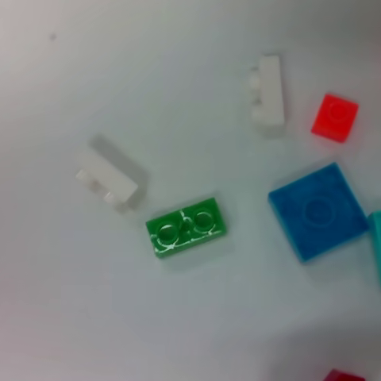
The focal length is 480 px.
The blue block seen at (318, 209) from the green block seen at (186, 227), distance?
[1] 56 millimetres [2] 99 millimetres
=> 1
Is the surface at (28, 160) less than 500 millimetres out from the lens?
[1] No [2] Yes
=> 2
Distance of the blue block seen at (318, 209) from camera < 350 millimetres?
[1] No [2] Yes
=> 2
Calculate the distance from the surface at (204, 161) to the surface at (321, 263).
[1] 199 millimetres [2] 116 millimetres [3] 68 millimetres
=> 3
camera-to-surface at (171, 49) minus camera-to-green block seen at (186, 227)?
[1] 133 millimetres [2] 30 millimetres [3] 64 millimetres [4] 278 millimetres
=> 2
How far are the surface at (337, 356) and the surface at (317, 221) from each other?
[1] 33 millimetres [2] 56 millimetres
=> 2
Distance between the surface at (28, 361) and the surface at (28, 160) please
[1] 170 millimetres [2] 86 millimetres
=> 2
